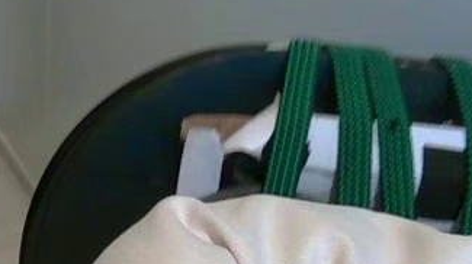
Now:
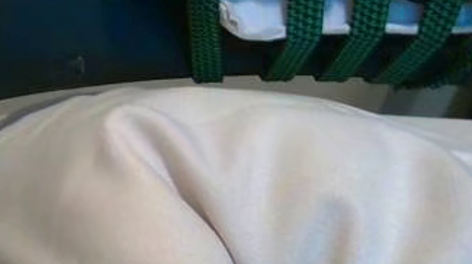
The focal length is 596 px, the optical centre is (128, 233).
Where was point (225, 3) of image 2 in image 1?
out of view
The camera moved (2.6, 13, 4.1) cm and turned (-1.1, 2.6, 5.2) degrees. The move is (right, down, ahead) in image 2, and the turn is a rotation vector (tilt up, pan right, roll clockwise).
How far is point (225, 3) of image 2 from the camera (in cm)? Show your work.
Same point in image 1: out of view, so can't triangulate
Depth ≈ 23.0 cm
